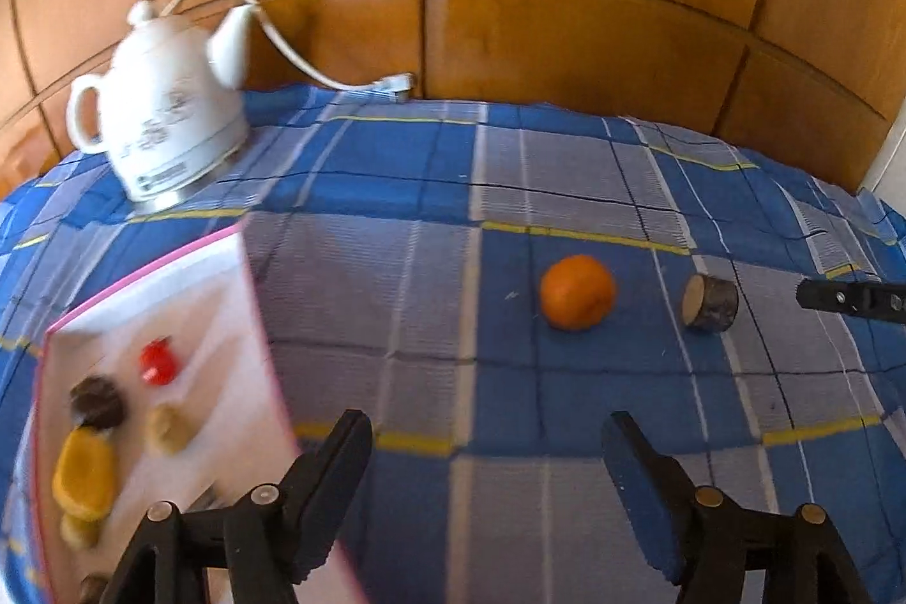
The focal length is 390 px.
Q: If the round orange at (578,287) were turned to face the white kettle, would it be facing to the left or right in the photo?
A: Left
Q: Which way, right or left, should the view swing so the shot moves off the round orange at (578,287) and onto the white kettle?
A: Left
